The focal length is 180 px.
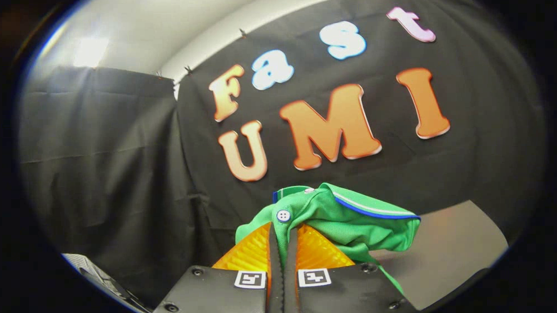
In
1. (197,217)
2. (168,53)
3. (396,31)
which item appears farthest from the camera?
(168,53)

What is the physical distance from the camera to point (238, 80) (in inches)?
36.71

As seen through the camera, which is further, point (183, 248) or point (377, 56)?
point (183, 248)

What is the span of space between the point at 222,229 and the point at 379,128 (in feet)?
3.42

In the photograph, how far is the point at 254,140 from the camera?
2.880 feet

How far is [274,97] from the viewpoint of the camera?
0.82m

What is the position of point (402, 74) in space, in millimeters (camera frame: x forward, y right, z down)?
(535, 502, -377)

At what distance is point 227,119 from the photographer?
973 mm

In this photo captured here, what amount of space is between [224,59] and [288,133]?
76.8 centimetres

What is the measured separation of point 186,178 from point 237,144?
41.2cm

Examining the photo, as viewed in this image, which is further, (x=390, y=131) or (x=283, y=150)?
(x=283, y=150)

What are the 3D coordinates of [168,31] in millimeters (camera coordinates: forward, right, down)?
(1475, -1472, -1856)

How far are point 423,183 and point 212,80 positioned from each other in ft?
4.37

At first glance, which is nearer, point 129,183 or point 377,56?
point 377,56

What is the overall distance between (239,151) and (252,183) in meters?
0.20

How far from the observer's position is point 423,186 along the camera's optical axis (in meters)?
0.54

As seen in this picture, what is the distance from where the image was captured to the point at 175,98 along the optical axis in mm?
1164

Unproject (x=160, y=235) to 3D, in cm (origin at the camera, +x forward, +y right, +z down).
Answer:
(76.1, -65.5, 51.2)

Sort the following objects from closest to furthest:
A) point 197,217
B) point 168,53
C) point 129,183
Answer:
point 129,183
point 197,217
point 168,53

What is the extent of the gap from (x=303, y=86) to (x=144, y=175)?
982 millimetres

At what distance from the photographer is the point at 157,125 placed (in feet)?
3.21

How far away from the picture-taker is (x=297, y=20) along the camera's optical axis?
2.440 feet

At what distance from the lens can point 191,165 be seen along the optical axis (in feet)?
3.41
